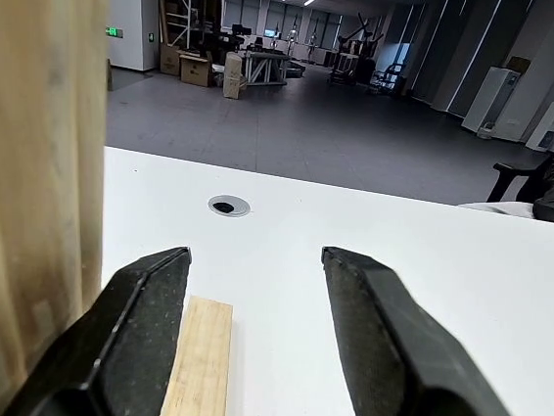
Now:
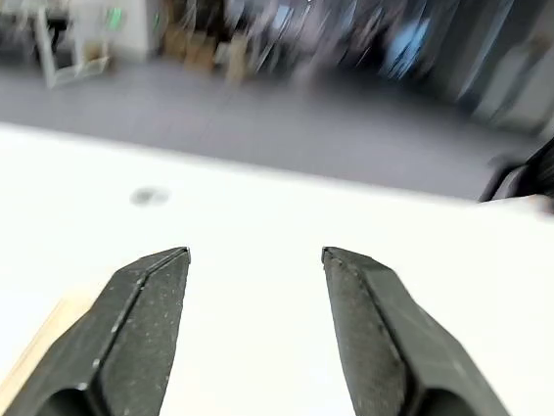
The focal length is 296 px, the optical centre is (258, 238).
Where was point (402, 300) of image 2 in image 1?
on the gripper
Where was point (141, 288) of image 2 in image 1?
on the gripper
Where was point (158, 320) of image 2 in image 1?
on the gripper
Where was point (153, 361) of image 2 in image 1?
on the gripper
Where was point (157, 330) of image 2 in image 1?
on the gripper
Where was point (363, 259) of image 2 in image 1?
on the gripper
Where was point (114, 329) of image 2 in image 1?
on the gripper
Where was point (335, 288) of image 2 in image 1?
on the gripper
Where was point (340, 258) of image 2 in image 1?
on the gripper
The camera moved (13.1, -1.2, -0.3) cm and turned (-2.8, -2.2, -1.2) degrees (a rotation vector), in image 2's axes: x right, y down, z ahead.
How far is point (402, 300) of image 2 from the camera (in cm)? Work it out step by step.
In image 1: it moves with the camera, so can't triangulate
Estimated depth ≈ 6.6 cm
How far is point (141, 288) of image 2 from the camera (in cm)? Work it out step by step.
In image 1: it moves with the camera, so can't triangulate
Estimated depth ≈ 6.8 cm
